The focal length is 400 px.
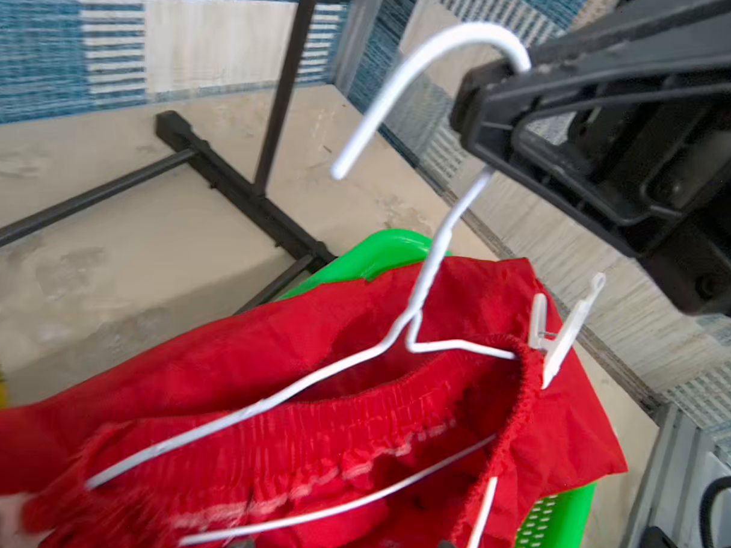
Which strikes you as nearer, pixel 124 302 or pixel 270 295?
pixel 124 302

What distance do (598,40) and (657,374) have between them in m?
0.63

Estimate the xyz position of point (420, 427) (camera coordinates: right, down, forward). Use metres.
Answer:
(0.034, 0.093, 0.257)

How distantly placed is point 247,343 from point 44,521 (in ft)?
0.44

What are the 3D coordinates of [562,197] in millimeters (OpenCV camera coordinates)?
(61, -22, 131)

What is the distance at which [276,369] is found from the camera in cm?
27.1

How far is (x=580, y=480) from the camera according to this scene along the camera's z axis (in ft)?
1.04

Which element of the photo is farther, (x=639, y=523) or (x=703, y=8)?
(x=639, y=523)

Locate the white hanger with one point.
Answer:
(467,30)

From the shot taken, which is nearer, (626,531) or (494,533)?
(494,533)

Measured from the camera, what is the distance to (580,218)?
134 millimetres

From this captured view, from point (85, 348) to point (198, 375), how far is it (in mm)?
128

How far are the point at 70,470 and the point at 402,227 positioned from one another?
0.43 m

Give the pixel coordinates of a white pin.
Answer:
[570, 329]

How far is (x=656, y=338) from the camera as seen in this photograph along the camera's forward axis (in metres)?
0.57

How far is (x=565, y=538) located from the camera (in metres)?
0.30

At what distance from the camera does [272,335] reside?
27.7 centimetres

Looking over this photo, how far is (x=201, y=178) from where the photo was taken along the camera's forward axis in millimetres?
435

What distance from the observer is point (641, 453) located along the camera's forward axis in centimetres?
50.2
